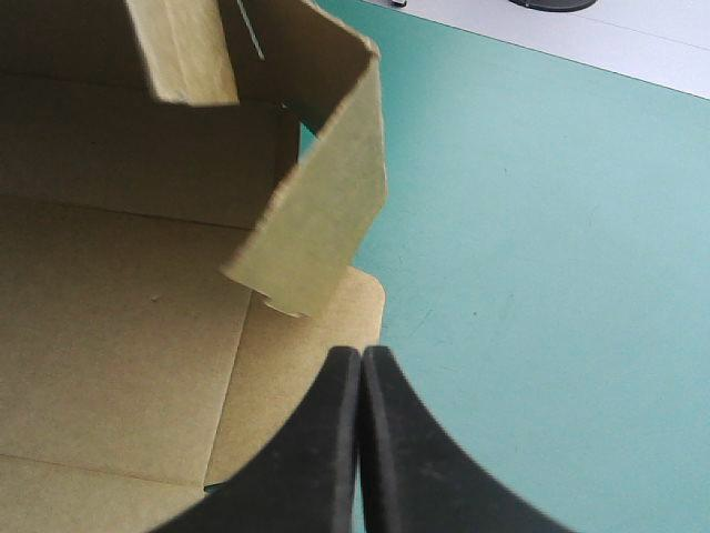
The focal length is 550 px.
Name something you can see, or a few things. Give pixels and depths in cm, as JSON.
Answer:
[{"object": "smooth teal-green cover", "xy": [534, 278], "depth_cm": 46.3}]

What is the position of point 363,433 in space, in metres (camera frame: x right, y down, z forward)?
(0.002, 0.035, 0.101)

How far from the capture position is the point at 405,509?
0.064 metres

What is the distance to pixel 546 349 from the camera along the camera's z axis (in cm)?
42.4

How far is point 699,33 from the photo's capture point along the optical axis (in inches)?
28.13

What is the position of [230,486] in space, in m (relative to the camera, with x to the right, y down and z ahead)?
(-0.015, 0.031, 0.069)

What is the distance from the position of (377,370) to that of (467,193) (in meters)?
0.429

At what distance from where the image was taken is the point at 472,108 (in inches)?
23.20

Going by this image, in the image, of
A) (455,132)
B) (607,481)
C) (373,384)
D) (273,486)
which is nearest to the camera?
(273,486)

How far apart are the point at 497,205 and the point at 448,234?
6.1cm

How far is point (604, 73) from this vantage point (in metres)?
0.635

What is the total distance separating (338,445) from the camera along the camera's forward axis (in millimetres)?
80

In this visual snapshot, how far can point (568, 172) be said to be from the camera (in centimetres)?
53.8

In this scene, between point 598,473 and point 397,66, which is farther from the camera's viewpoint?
point 397,66

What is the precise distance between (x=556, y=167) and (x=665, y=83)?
22.1 centimetres

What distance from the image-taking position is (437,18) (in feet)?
2.272

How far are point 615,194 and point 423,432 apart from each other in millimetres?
505

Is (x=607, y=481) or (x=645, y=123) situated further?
(x=645, y=123)
